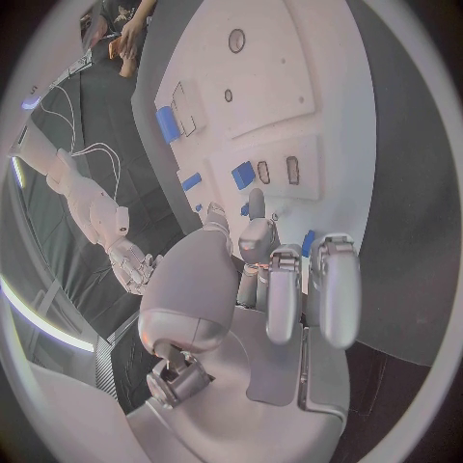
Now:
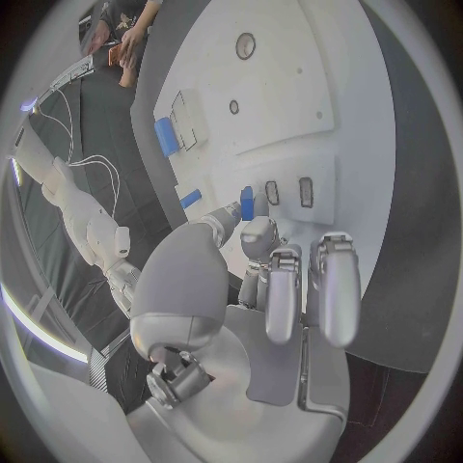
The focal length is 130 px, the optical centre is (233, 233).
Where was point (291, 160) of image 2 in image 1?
[279, 141]
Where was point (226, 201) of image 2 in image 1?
[223, 182]
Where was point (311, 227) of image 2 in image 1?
[299, 203]
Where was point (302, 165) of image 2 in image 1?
[288, 145]
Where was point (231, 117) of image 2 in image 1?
[226, 104]
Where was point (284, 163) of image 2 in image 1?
[272, 144]
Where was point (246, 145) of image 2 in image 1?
[239, 129]
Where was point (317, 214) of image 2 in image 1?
[304, 191]
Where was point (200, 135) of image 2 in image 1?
[198, 122]
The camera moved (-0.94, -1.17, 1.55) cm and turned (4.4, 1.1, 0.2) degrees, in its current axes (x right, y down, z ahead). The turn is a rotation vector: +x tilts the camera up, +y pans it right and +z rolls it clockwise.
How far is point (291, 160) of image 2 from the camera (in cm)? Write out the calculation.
In image 1: (279, 141)
Lens distortion: too large to triangulate
Estimated depth ~ 10.2 cm
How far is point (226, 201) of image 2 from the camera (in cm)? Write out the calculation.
In image 1: (223, 182)
Lens distortion: too large to triangulate
Estimated depth ~ 20.6 cm
